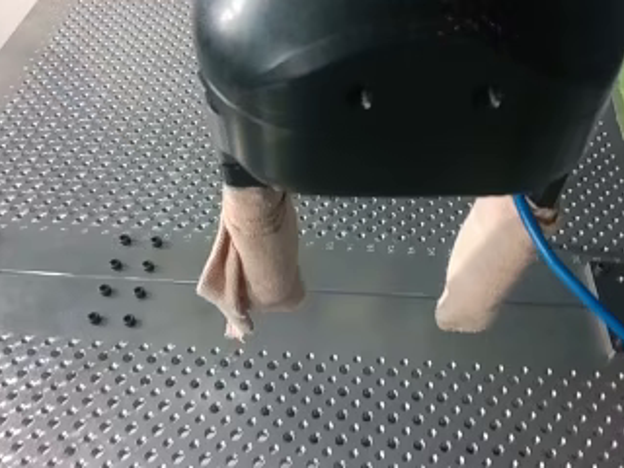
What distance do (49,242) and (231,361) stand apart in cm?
22.7

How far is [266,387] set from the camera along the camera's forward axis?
481 mm

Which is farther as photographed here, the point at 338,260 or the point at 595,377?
the point at 338,260

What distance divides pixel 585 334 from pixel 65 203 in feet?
1.701

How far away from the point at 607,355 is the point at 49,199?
1.821 feet

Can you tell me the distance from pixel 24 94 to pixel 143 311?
37.6 centimetres

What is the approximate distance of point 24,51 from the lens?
80.6 centimetres

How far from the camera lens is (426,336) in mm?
509

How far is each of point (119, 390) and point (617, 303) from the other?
1.434 feet

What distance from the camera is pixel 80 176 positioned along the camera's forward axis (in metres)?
0.648

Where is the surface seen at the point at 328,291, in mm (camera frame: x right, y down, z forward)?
(15, 53, 544)

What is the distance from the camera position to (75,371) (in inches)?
19.38

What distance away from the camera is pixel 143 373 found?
1.607 ft

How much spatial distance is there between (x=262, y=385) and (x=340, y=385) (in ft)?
0.208

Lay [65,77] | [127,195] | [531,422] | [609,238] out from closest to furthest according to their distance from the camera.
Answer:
[531,422] → [609,238] → [127,195] → [65,77]

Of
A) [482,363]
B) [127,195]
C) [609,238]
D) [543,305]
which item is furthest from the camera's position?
[127,195]

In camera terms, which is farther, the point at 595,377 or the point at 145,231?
the point at 145,231

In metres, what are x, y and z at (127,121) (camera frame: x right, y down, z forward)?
(-0.214, -0.131, 0.711)

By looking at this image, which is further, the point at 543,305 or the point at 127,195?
the point at 127,195

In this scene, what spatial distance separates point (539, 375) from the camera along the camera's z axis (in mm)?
482

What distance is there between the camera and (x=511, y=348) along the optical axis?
50.1cm

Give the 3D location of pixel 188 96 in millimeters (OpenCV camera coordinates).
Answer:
(-151, -169, 745)

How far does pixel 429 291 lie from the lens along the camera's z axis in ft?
1.777
